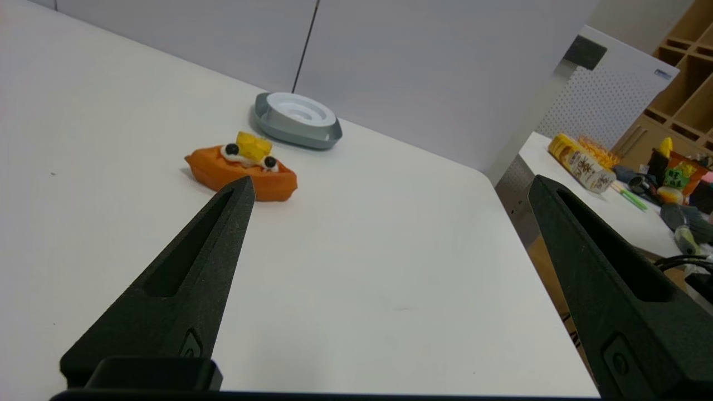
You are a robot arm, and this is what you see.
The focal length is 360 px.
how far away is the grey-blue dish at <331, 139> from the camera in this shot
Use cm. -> 53.8 cm
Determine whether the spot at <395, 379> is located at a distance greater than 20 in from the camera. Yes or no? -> no
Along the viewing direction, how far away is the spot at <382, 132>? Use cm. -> 68.3 cm
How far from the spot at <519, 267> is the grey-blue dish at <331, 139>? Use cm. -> 31.7 cm
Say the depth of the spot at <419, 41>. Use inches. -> 23.2 in
